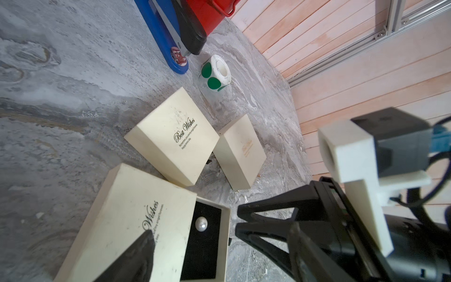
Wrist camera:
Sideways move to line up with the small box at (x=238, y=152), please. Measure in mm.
right: 27

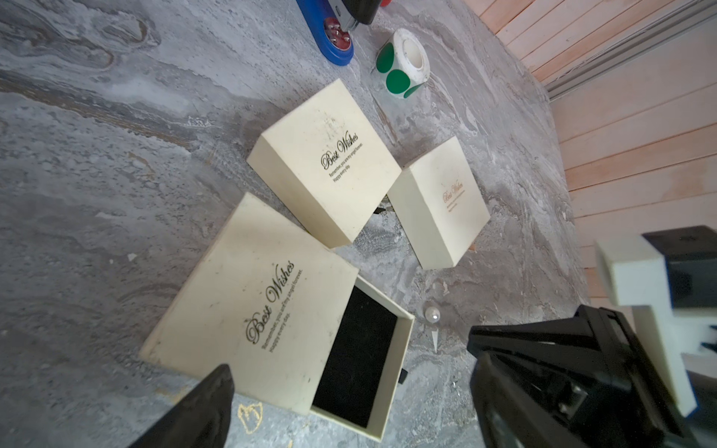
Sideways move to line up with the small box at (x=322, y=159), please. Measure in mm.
left: 18

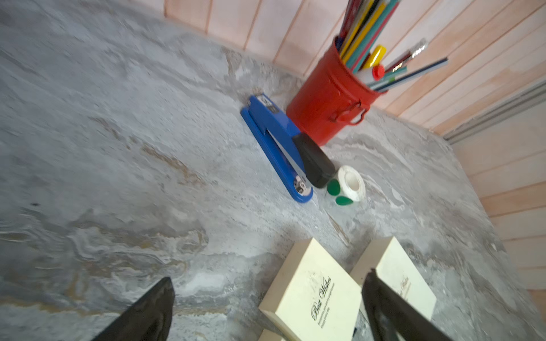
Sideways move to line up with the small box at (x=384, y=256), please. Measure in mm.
right: 145

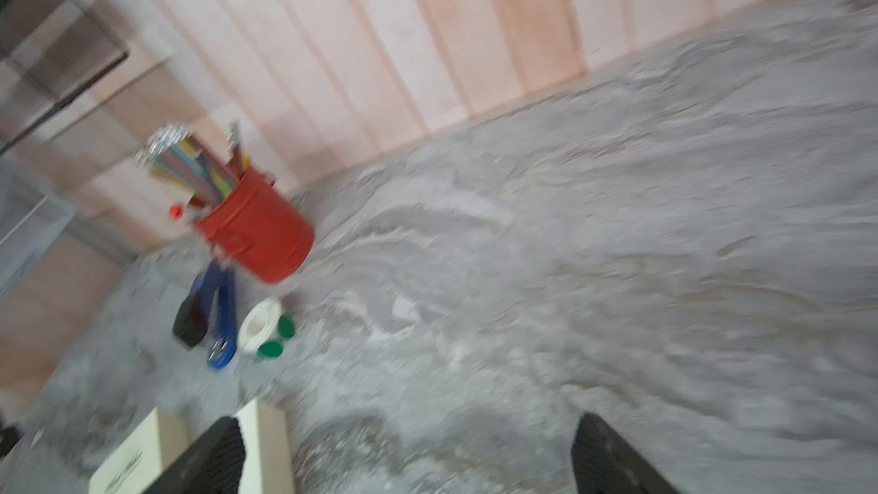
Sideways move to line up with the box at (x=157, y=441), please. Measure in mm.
left: 236

